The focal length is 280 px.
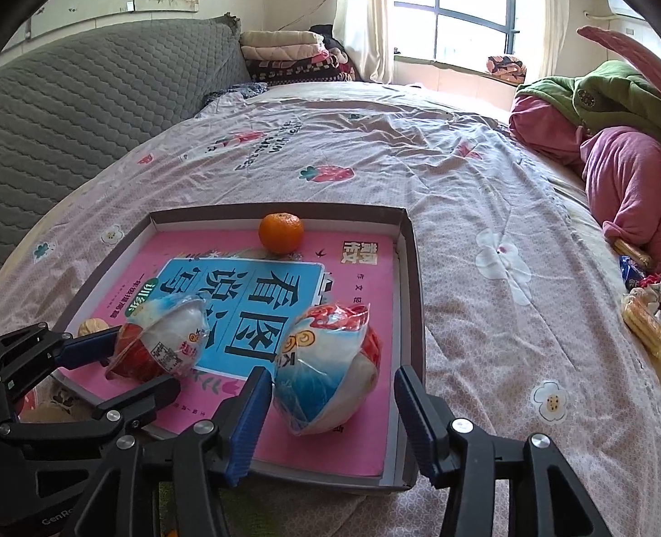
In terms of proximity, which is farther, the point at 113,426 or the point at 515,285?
the point at 515,285

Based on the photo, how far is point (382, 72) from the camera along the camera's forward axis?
77.86 inches

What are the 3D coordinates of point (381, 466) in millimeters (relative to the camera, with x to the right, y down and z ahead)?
(26, 99, 113)

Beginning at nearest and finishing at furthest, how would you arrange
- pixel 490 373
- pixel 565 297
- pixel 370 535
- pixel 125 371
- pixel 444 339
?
pixel 370 535, pixel 125 371, pixel 490 373, pixel 444 339, pixel 565 297

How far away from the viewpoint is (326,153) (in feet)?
1.434

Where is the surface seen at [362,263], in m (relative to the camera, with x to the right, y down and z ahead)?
(0.027, -0.004, 0.236)

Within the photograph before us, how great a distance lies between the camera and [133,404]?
98 mm

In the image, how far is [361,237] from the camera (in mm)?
263

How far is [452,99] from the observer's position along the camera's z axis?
1.096 meters

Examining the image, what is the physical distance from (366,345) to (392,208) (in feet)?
0.550

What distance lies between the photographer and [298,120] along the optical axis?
1.948 ft

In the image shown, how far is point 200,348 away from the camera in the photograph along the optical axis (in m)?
0.152

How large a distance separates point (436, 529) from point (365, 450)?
0.061m

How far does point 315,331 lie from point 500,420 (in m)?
0.132

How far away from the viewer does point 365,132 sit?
53.3cm

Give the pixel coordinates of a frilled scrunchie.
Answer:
(659, 307)

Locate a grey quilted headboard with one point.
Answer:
[66, 133]

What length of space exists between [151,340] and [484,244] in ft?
0.969

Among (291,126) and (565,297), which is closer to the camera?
(565,297)

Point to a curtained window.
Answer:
(469, 23)

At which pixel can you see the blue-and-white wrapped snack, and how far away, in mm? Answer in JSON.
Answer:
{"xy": [329, 369], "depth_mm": 106}
